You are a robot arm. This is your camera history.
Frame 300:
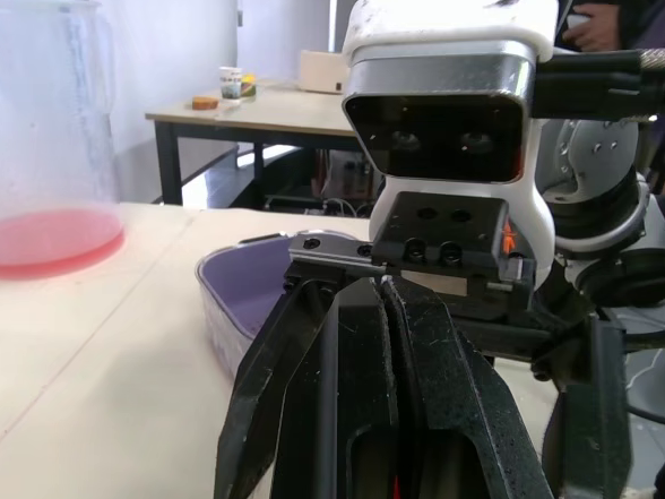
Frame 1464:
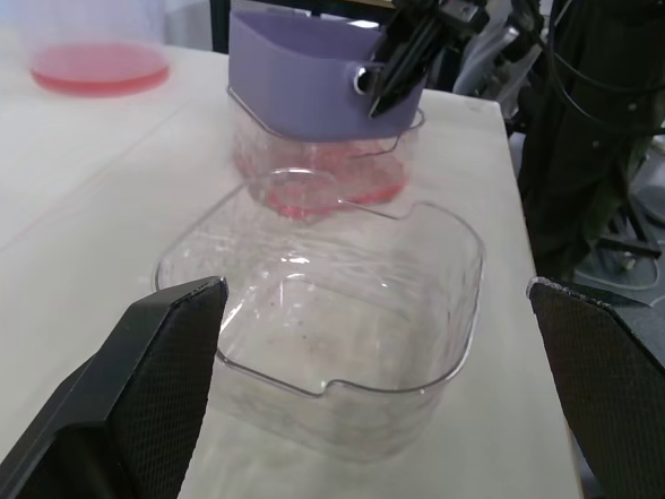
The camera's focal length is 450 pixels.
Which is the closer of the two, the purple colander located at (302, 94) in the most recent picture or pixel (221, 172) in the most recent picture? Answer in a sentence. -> Of pixel (221, 172) in the most recent picture and the purple colander located at (302, 94) in the most recent picture, the one nearer the lens is the purple colander located at (302, 94) in the most recent picture.
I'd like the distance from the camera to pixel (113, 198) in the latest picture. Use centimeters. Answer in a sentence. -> Pixel (113, 198) in the latest picture appears at a camera distance of 39 cm.
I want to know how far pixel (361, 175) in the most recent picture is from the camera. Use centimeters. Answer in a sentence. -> The depth of pixel (361, 175) in the most recent picture is 39 cm.
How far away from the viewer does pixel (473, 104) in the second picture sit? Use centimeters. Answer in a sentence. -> The distance between the lens and pixel (473, 104) in the second picture is 67 cm.
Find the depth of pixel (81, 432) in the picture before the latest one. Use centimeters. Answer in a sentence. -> The distance between the lens and pixel (81, 432) in the picture before the latest one is 30 cm.
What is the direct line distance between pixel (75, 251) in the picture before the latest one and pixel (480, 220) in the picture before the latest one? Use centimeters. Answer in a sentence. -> Pixel (75, 251) in the picture before the latest one and pixel (480, 220) in the picture before the latest one are 49 cm apart.
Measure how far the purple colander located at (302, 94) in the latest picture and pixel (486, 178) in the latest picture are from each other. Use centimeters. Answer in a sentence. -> Measured point to point, the purple colander located at (302, 94) in the latest picture and pixel (486, 178) in the latest picture are 25 cm apart.
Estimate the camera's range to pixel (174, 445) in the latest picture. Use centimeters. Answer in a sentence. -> Pixel (174, 445) in the latest picture sits 7 cm from the camera.
